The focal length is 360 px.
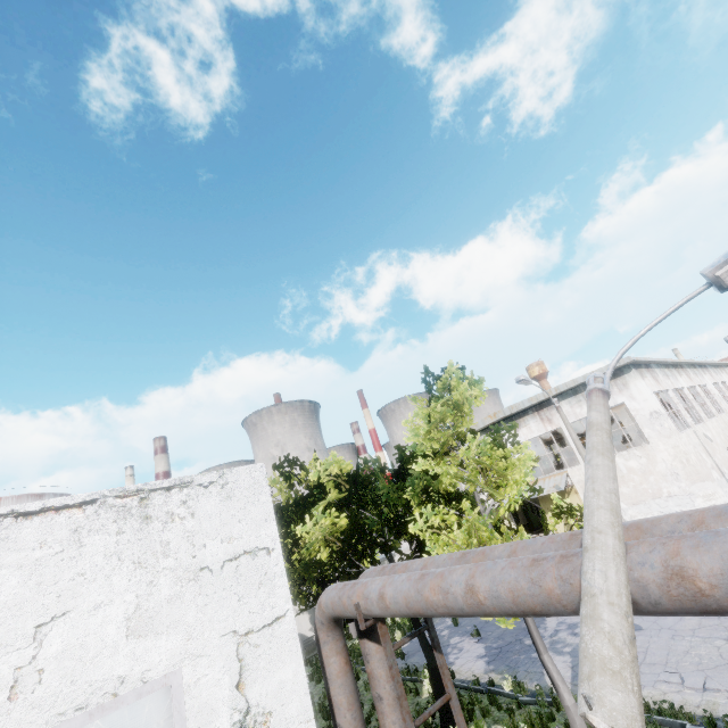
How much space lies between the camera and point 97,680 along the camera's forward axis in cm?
490

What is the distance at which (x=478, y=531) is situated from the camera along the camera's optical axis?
9453 mm

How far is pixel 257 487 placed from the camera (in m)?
7.31

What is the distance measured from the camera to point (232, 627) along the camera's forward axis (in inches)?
236

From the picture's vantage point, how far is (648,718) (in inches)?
333

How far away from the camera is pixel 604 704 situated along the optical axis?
233 cm

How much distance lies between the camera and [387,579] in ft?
19.1

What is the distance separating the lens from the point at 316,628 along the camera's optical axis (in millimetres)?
7199

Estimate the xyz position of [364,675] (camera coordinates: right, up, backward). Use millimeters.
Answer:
(27, -14610, -17094)

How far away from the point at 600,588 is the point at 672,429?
75.6 ft

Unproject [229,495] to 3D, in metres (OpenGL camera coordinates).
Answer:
(-2.57, -2.51, -6.95)

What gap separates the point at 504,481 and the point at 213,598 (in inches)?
293

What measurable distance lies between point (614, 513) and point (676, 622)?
14.8 meters

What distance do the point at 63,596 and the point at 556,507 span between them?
1008cm

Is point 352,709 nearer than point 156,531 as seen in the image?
No

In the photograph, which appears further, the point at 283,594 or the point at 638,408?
the point at 638,408

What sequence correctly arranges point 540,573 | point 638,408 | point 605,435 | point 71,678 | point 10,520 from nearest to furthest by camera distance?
1. point 540,573
2. point 605,435
3. point 71,678
4. point 10,520
5. point 638,408

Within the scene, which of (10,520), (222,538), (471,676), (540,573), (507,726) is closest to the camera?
(540,573)

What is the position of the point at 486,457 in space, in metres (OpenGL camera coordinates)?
(3.37, -2.59, -10.03)

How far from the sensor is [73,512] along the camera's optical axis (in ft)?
18.4

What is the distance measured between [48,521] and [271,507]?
343cm

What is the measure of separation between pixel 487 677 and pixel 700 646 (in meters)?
6.75

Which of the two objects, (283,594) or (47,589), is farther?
(283,594)
